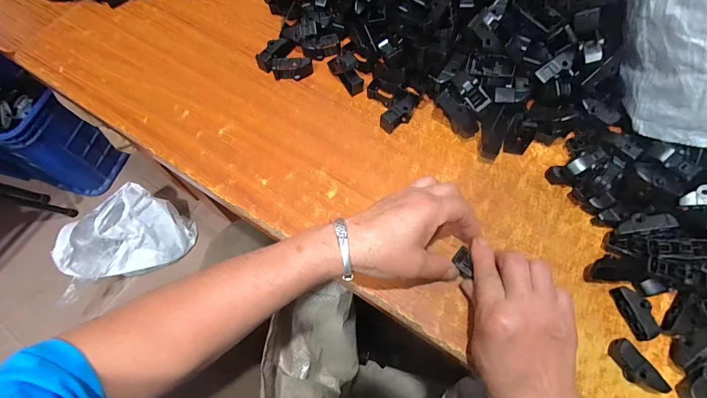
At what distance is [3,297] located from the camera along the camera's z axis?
957mm

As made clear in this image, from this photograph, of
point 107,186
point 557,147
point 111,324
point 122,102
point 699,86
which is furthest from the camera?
point 107,186

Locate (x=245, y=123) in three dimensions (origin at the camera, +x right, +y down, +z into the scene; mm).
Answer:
(-134, -94, 440)

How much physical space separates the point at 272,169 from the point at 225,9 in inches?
11.82

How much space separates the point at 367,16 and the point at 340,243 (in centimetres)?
30.3

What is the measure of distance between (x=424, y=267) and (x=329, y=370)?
0.917 ft

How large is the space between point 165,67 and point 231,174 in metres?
0.203

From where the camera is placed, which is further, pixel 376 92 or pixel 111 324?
pixel 376 92

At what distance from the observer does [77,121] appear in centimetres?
93.7

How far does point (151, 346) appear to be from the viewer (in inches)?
9.60

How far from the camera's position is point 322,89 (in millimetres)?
458

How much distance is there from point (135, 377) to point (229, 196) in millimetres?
195

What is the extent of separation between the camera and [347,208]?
0.383 m

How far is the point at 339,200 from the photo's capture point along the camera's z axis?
15.25 inches

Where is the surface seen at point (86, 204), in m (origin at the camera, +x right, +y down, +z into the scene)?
(-0.810, 0.018, 1.072)

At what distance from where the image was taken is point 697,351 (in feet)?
0.957

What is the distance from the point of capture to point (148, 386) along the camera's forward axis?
25.1 centimetres

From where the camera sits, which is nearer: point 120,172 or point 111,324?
point 111,324

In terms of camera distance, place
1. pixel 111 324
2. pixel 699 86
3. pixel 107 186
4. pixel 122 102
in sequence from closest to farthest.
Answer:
pixel 111 324
pixel 699 86
pixel 122 102
pixel 107 186

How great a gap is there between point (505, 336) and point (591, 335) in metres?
0.116

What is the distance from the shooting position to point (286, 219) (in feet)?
1.242

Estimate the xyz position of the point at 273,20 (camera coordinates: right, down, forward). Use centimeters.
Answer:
(-11.8, -26.2, 52.1)

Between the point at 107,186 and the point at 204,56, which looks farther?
the point at 107,186
